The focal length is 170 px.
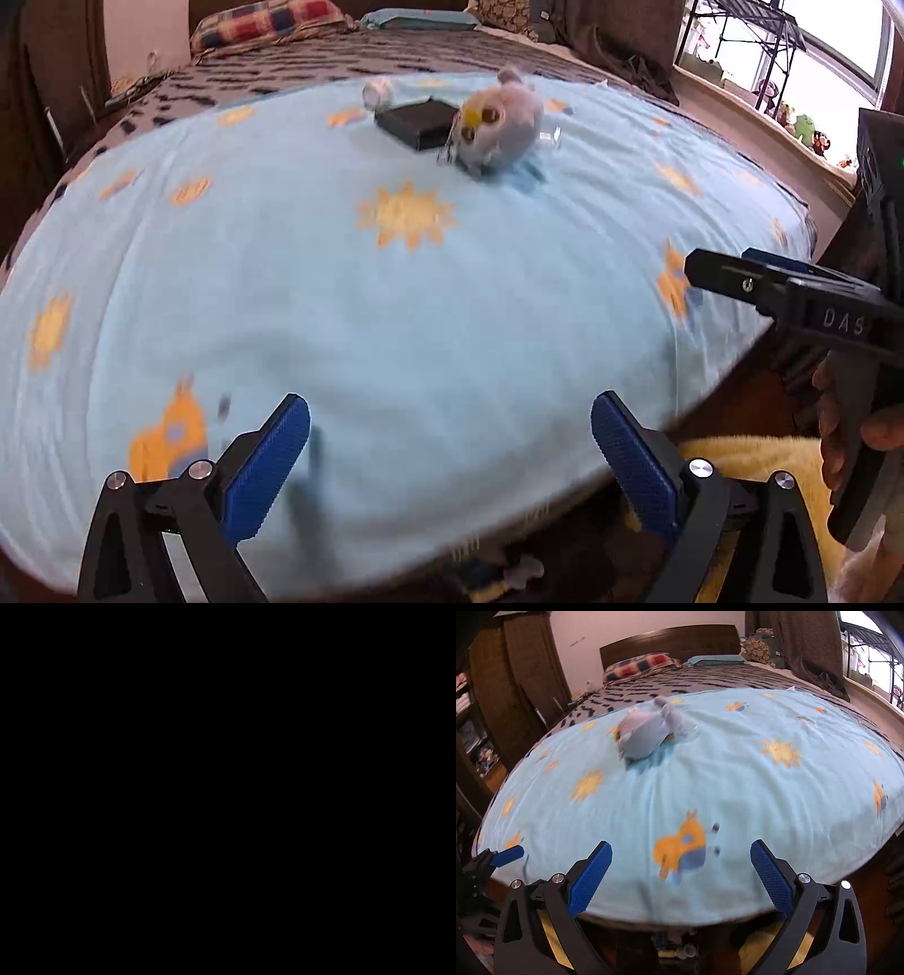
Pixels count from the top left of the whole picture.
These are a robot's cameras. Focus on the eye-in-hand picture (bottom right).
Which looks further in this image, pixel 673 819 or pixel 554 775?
pixel 554 775

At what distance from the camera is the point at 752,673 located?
79.7cm

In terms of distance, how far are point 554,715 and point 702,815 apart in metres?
1.812

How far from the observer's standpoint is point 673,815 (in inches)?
6.41

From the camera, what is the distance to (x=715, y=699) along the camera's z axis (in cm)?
40.7

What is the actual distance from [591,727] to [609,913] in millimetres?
501

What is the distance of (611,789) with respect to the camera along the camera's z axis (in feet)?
0.704

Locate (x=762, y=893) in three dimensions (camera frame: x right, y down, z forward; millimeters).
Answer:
(75, 90, 126)

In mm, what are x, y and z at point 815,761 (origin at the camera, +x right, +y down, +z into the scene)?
(183, -45, 175)

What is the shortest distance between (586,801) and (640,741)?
0.363 feet

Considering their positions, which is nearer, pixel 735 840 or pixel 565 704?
pixel 735 840

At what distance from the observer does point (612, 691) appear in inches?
40.84

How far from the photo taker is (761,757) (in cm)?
19.3

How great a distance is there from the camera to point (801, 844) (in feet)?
0.408

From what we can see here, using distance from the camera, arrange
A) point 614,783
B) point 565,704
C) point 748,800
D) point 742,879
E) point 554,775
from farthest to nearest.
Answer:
point 565,704 > point 554,775 > point 614,783 > point 748,800 > point 742,879

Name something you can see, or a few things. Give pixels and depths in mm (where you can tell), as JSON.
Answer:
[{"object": "plush toy", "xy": [646, 734], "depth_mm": 222}, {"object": "wardrobe", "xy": [512, 680]}]

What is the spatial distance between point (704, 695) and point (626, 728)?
34.5 cm

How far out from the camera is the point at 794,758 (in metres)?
0.185
